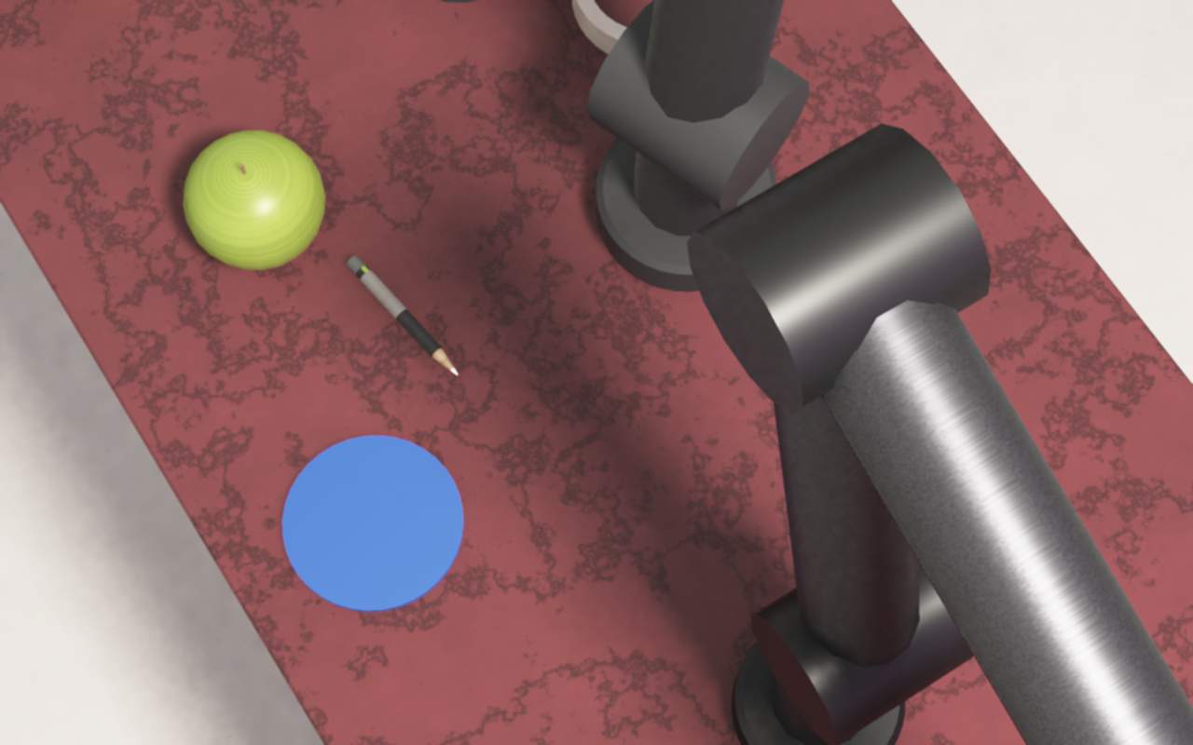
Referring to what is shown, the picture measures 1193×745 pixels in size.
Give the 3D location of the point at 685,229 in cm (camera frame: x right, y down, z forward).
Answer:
(5.2, -8.3, 115.3)

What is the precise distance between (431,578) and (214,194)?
0.824 feet

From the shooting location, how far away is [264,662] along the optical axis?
175.7cm

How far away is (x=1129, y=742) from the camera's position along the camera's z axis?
2.102 ft

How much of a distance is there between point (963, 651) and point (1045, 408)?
299 millimetres

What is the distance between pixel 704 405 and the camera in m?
1.165

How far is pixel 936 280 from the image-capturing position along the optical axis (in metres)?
0.655

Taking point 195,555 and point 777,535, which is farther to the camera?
point 195,555

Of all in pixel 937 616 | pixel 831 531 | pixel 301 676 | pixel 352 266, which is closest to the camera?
pixel 831 531

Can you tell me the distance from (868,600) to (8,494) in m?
1.170

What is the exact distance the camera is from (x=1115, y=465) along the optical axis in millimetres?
1155

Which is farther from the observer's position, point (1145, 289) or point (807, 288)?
point (1145, 289)

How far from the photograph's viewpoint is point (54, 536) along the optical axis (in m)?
1.793

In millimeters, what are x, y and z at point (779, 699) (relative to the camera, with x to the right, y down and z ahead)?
(96, 172, 1039)

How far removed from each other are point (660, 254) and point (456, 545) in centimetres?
20.6

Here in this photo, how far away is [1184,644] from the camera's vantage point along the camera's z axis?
112.0cm

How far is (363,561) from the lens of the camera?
112.8 centimetres
